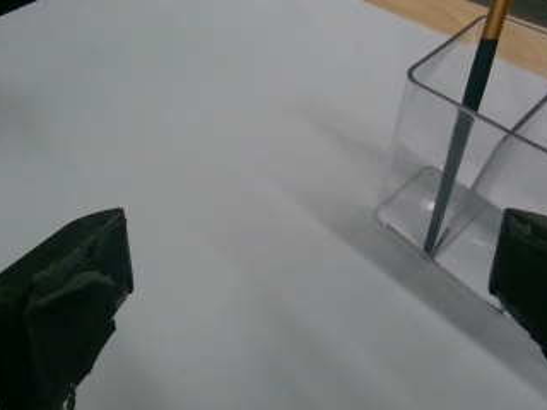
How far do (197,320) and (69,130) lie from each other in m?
0.20

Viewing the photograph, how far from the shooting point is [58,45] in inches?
14.26

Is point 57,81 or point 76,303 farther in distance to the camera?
point 57,81

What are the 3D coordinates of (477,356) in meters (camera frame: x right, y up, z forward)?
(0.099, -0.073, 0.179)

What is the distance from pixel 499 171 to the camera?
13.4 centimetres

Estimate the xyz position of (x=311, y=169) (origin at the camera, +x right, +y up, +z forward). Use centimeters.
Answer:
(2.6, 2.4, 25.1)

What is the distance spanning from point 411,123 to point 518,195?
48mm

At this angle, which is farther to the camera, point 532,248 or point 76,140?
point 76,140

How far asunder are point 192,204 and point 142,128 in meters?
0.09

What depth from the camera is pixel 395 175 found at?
0.19 metres

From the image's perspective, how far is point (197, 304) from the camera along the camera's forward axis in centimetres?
20.4

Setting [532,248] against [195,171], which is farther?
[195,171]

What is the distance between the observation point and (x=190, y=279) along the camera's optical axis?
213 mm

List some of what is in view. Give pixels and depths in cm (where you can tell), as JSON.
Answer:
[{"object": "clear acrylic organiser", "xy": [503, 183]}, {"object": "dark brush", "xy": [460, 128], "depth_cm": 13.6}]

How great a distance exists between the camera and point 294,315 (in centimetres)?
19.7

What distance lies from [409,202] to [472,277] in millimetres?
55

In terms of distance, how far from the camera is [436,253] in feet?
0.66

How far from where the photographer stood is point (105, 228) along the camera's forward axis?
0.257 ft
